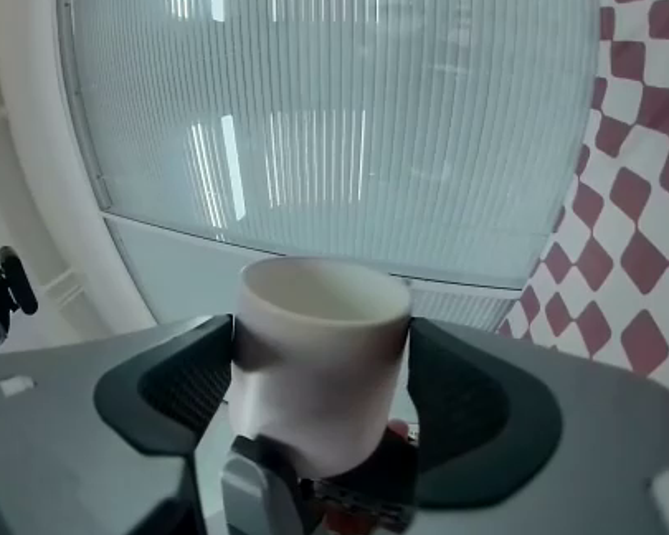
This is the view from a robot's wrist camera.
**Question:** Work out how far the point at (291, 63) is from the camera's viewpoint. Measure in centimetres. Tell me briefly.
**Answer:** The depth is 43.0cm.

**Question:** distance camera the point at (385, 167)
Measure in centimetres. Tell me briefly.
**Answer:** About 54.8cm.

**Question:** Please tell me the depth of the point at (412, 33) as seen from the camera. Measure in centimetres. Tell me briefly.
**Answer:** That's 34.5cm.

**Question:** checking depth order, the point at (118, 182) or the point at (142, 248) nearer the camera? Tell me briefly.
**Answer:** The nearer one is the point at (118, 182).

**Question:** So how far is the point at (223, 180) from the point at (118, 182) (centimetres)? Tell me briefly.
**Answer:** It's about 63.6cm.

